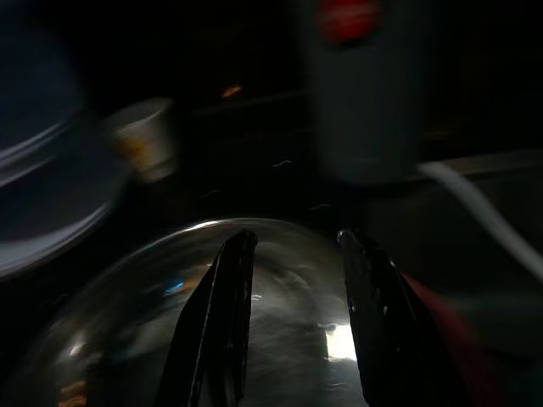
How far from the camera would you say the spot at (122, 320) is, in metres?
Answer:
0.217 m, roughly.
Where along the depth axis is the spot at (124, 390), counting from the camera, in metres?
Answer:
0.189 m.
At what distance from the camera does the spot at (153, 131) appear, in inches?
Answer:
Estimated at 16.2 in.
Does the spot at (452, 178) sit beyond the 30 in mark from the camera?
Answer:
no
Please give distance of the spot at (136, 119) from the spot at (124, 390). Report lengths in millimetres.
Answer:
It comes to 316 mm.
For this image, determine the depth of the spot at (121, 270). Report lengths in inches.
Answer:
About 9.2 in.
